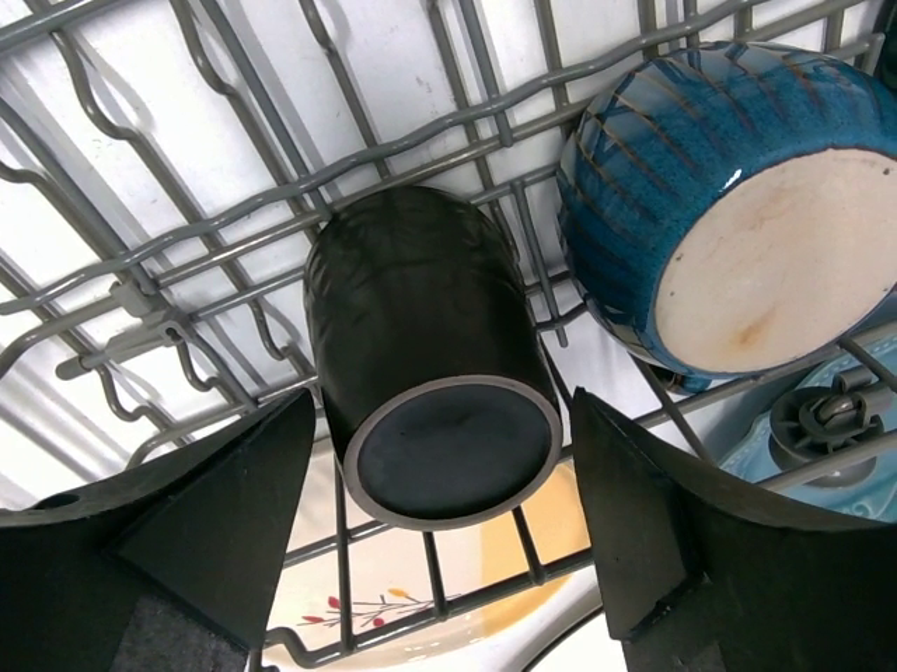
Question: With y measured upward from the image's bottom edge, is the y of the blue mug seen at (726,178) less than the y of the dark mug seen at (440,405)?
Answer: no

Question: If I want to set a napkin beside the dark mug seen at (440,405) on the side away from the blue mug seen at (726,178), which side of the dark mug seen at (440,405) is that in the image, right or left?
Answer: left

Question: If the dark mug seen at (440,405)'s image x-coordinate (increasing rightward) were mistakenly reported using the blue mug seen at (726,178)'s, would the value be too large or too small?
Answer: too large

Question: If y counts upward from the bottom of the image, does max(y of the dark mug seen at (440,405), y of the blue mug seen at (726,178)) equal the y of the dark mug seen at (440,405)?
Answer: no

